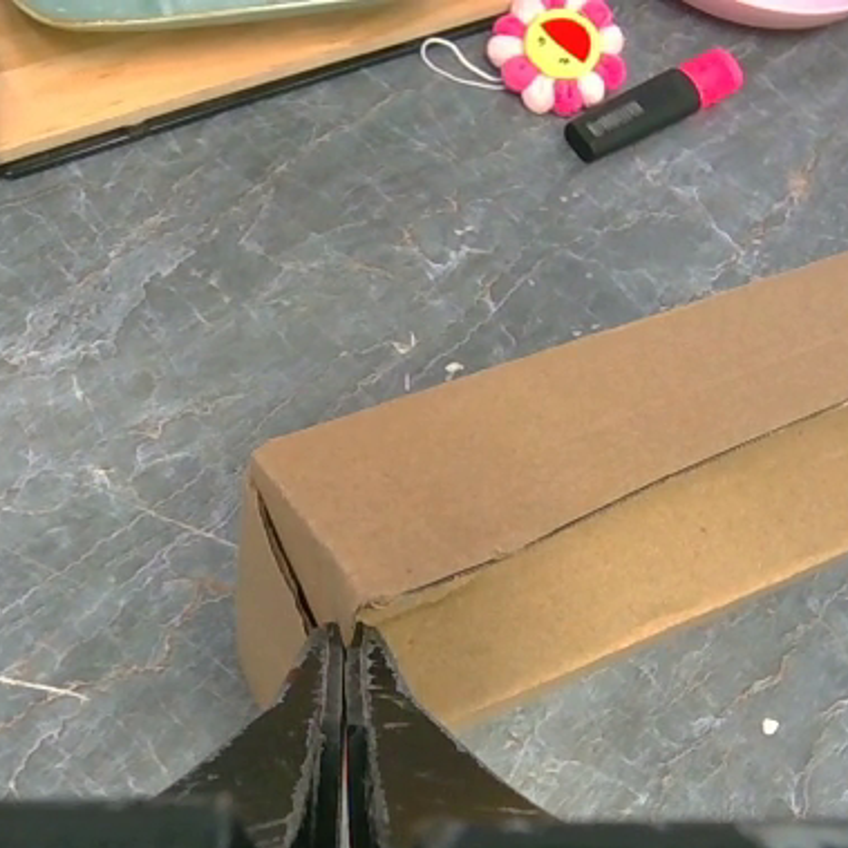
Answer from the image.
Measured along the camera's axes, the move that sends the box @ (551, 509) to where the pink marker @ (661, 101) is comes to 12.0 cm right, 21.9 cm up and 28.3 cm forward.
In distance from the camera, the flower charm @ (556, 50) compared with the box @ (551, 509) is farther.
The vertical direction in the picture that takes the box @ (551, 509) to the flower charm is up.
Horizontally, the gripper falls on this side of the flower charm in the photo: left
